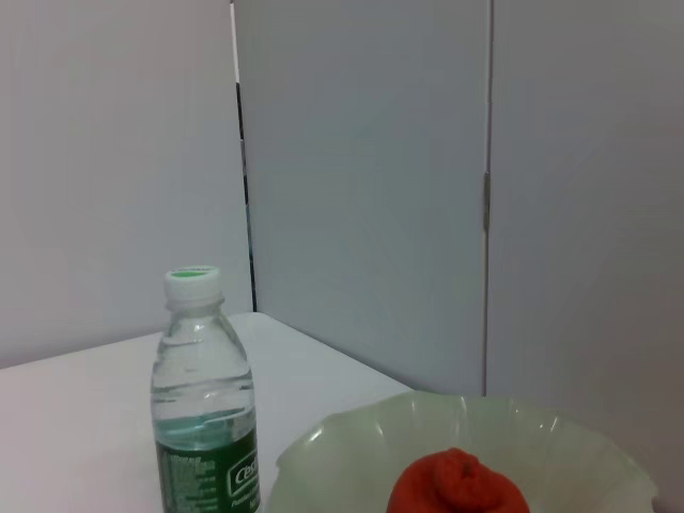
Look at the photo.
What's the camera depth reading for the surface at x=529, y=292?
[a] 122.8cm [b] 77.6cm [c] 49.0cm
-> [c] 49.0cm
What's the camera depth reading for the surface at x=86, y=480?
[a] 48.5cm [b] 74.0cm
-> [a] 48.5cm
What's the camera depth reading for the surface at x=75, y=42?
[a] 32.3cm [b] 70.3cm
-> [b] 70.3cm
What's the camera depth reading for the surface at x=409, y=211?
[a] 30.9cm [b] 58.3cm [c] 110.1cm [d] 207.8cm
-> [b] 58.3cm
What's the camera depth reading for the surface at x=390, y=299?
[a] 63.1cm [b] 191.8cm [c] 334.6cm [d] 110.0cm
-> [a] 63.1cm
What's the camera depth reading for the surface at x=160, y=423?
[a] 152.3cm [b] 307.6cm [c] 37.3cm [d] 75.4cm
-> [c] 37.3cm
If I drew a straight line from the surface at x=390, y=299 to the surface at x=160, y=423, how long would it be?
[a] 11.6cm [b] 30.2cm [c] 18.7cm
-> [b] 30.2cm
